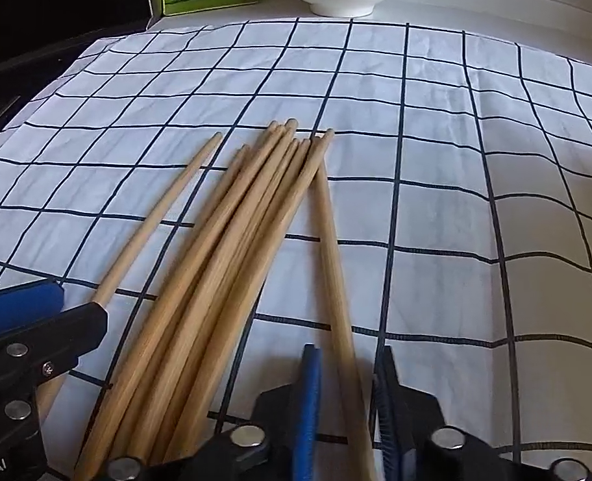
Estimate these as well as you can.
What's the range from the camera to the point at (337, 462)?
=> about 10.5 centimetres
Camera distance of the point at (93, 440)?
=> about 10.6 centimetres
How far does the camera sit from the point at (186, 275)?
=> about 15.0 centimetres
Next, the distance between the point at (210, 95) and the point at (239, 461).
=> about 24.2 centimetres
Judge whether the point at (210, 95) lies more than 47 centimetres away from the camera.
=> no
